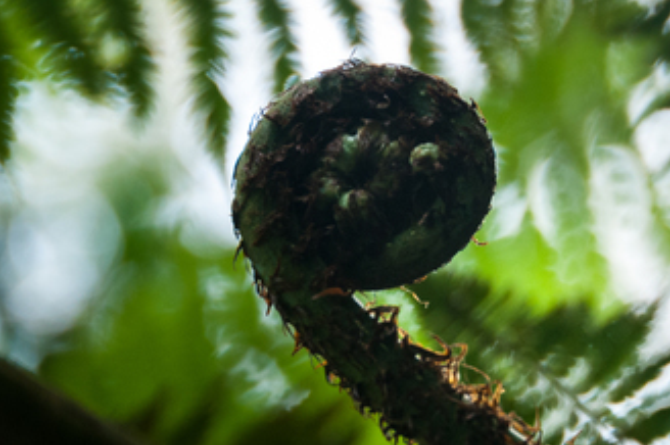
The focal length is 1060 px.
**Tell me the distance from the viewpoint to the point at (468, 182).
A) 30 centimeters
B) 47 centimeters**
A) 30 centimeters

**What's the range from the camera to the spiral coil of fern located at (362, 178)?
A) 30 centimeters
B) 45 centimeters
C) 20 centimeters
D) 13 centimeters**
A) 30 centimeters

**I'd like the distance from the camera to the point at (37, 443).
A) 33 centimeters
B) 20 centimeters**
A) 33 centimeters

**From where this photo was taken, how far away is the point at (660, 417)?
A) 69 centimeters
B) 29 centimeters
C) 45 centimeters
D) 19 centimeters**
C) 45 centimeters

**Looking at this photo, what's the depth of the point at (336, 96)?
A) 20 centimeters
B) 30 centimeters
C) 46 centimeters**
B) 30 centimeters

